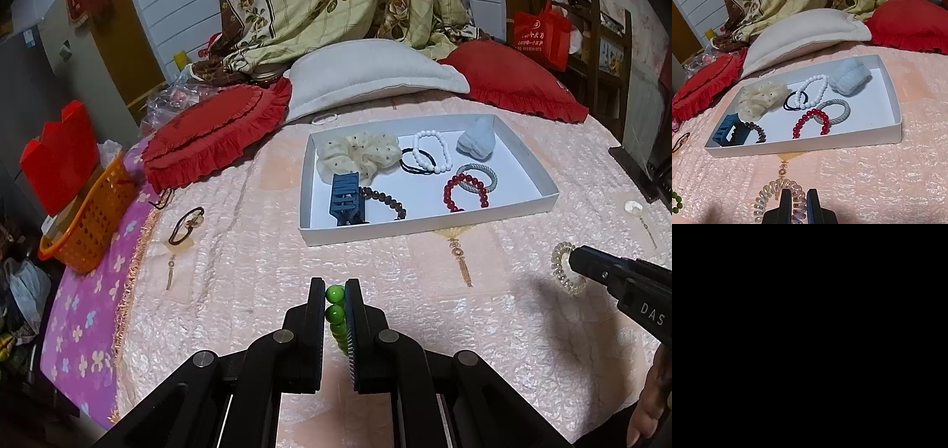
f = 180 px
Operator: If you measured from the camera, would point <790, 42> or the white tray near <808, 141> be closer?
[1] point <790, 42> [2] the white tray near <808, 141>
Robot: 2
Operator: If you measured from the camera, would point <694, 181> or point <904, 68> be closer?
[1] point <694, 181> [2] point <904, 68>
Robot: 1
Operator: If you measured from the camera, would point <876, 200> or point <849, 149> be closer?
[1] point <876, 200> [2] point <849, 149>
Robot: 1
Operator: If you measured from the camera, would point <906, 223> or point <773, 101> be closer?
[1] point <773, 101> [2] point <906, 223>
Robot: 2
